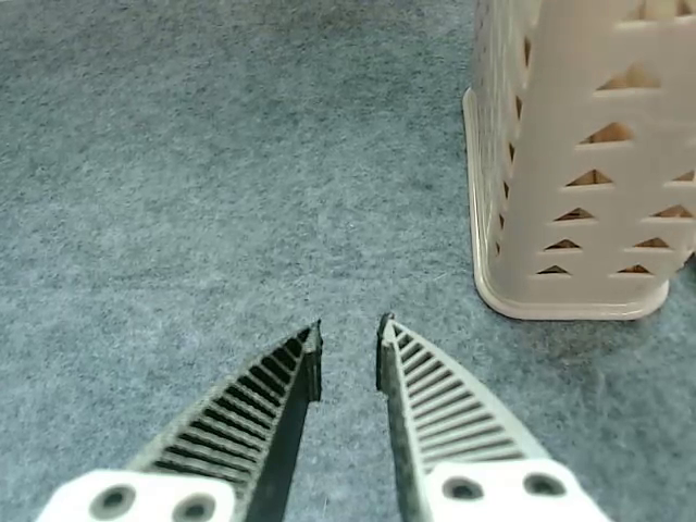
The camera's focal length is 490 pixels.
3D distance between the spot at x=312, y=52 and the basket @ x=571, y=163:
23 centimeters.
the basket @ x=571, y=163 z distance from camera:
13 centimeters.
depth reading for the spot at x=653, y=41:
10 centimeters.
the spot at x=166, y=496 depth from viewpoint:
7 centimeters.
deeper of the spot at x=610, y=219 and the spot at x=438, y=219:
The spot at x=438, y=219.
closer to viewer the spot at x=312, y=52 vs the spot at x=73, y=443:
The spot at x=73, y=443.
